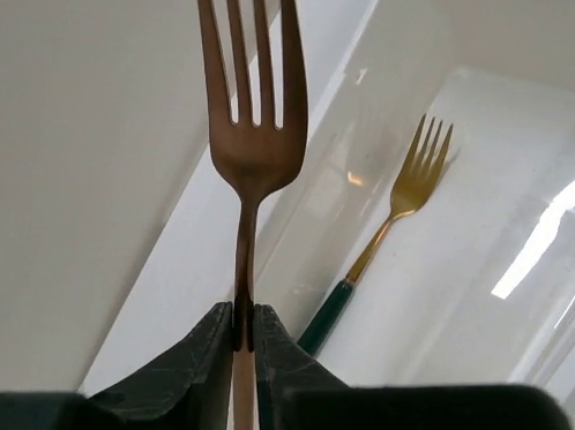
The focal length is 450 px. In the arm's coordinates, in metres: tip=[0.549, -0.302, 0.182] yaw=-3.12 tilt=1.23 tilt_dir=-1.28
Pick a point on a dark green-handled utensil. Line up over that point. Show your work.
Dark green-handled utensil: pixel (415, 183)
Going straight down, the gripper lands at: (396, 341)
Gap right in the image ~ 0.021 m
Gap up in the image ~ 0.093 m
Image right, in the arm's axes = (cos(yaw), sin(yaw)) = (cos(-3.12), sin(-3.12)) = (-1.000, -0.022)
Image up, in the arm's axes = (-sin(yaw), cos(yaw)) = (0.022, -1.000)
Move = gap right * image right + gap up * image up = 0.021 * (-1.000, -0.022) + 0.093 * (0.022, -1.000) = (-0.019, -0.093) m
New position = tip + move = (0.549, -0.302) + (-0.019, -0.093) = (0.530, -0.395) m
Distance to move = sqrt((-0.019)**2 + (-0.093)**2) = 0.095 m
Lined up already (within 0.02 m)? 0.095 >= 0.02, so no
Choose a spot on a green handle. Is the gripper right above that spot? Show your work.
Green handle: pixel (328, 315)
Going straight down, the gripper lands at: (396, 341)
Gap right in the image ~ -0.040 m
Gap up in the image ~ 0.019 m
Image right, in the arm's axes = (cos(yaw), sin(yaw)) = (cos(-3.12), sin(-3.12)) = (-1.000, -0.022)
Image up, in the arm's axes = (-sin(yaw), cos(yaw)) = (0.022, -1.000)
Move = gap right * image right + gap up * image up = -0.040 * (-1.000, -0.022) + 0.019 * (0.022, -1.000) = (0.040, -0.018) m
New position = tip + move = (0.549, -0.302) + (0.040, -0.018) = (0.589, -0.320) m
Distance to move = sqrt(0.040**2 + (-0.018)**2) = 0.044 m
Lined up (within 0.02 m)? 0.044 >= 0.02, so no
